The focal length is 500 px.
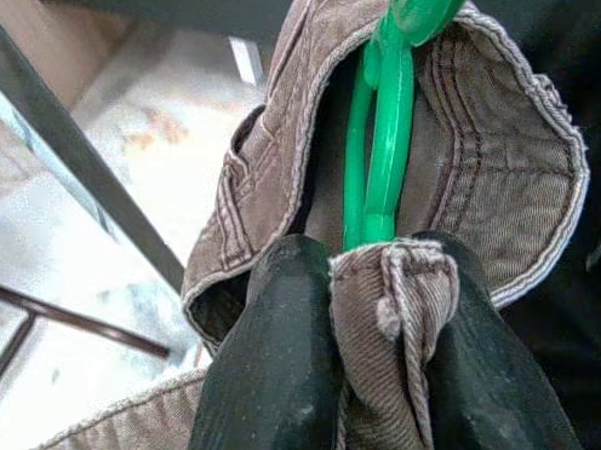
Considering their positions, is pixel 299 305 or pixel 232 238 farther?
pixel 232 238

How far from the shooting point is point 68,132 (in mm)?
251

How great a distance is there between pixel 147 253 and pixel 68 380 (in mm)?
563

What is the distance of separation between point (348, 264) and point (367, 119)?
5.0 centimetres

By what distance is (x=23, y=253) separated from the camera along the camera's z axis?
89.6 cm

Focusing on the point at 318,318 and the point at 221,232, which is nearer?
the point at 318,318

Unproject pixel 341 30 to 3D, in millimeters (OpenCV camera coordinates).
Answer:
(9, -41, 104)

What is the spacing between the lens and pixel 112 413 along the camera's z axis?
0.12m

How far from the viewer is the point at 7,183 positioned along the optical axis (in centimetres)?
97.1

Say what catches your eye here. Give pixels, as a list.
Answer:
- green hanger (383,140)

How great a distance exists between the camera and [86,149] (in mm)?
266

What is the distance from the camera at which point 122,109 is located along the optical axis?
1.03 metres

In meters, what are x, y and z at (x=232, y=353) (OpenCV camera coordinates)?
(-0.009, 0.016, 0.062)

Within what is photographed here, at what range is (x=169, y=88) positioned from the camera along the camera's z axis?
3.401 ft

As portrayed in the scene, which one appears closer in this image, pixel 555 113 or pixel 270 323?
pixel 270 323

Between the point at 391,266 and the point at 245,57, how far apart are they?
97.2cm

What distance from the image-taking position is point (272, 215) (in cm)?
12.1

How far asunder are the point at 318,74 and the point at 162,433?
0.280 feet
